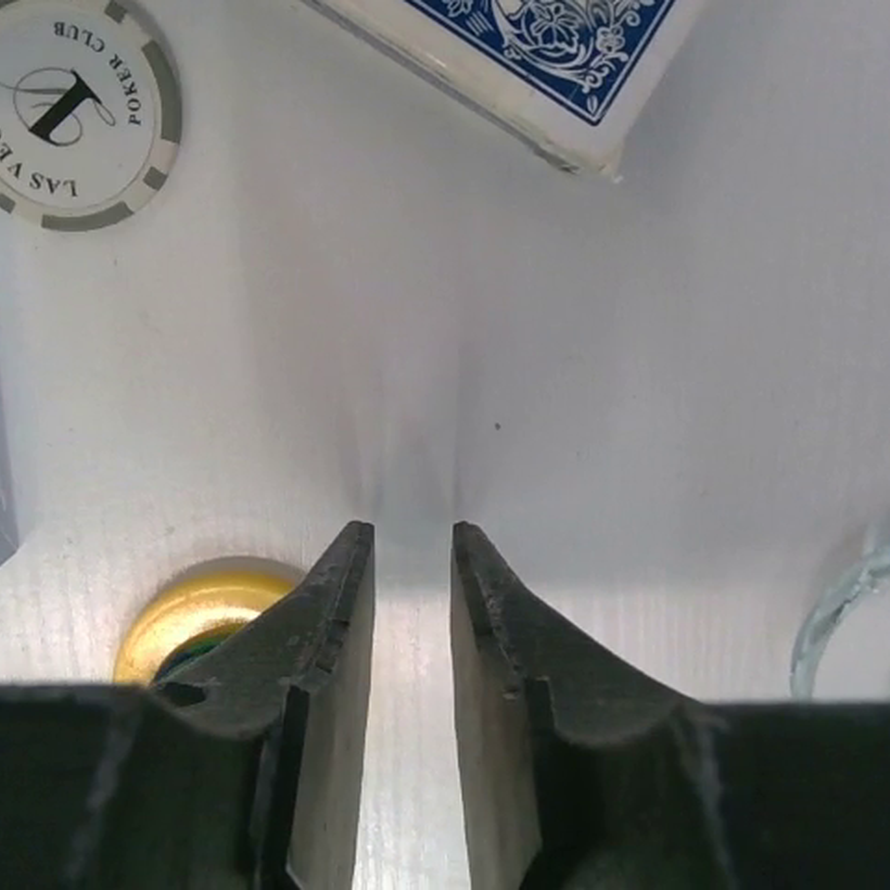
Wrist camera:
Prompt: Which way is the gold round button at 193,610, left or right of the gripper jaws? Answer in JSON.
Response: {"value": "left"}

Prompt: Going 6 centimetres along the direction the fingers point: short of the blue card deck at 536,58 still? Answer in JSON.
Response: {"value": false}

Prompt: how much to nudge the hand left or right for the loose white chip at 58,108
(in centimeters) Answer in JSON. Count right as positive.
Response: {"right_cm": -6.0}

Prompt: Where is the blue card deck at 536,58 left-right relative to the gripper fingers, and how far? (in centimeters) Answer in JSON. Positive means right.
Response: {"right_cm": 1.9}

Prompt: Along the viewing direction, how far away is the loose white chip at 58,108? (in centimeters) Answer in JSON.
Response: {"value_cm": 13.5}

